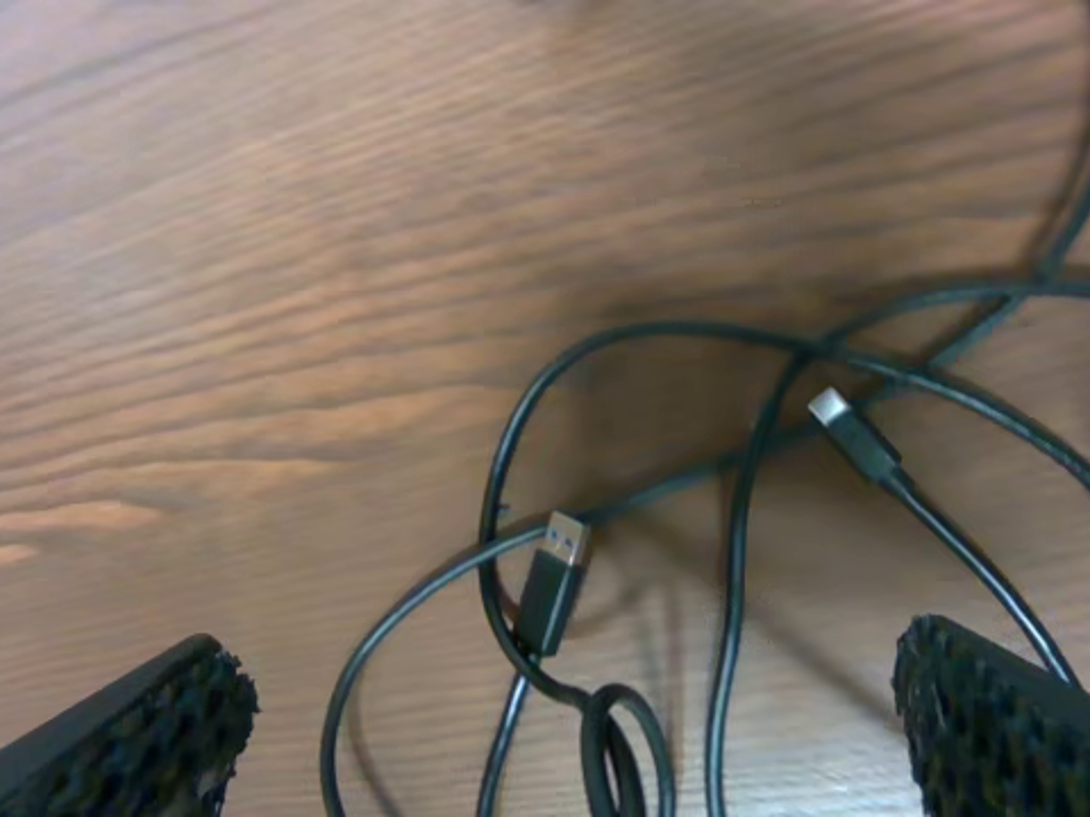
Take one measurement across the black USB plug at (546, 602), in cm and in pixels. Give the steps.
Physical size ~ 3.8 cm
Edge pixels: (531, 650), (574, 521)
Size in the image = sqrt((574 - 531)**2 + (650 - 521)**2) = 136 px
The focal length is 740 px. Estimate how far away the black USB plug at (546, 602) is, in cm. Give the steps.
Distance = focal length * physical size / size in the image = 740 * 3.8 / 136 = 20.7 cm
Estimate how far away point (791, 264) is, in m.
0.215
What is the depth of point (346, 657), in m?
0.233
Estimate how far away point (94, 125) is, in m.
0.321
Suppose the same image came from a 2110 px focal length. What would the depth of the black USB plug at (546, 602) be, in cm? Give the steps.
Distance = focal length * physical size / size in the image = 2110 * 3.8 / 136 = 59.0 cm
